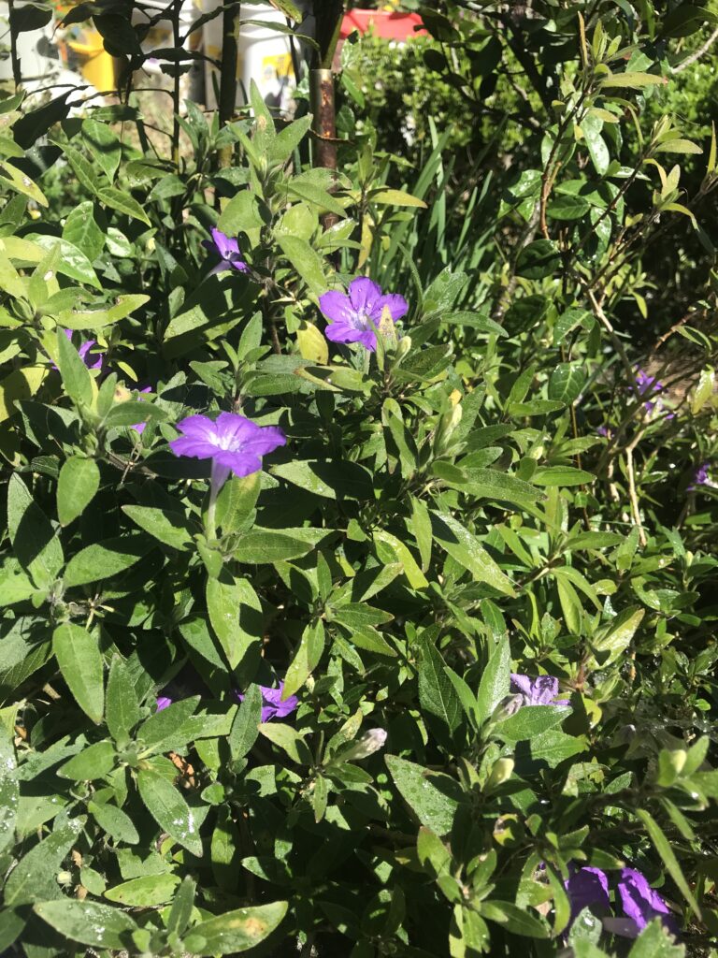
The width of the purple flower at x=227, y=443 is 4 cm.
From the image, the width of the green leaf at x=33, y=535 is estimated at 2 cm.
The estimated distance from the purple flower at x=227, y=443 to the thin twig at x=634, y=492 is 31 cm.
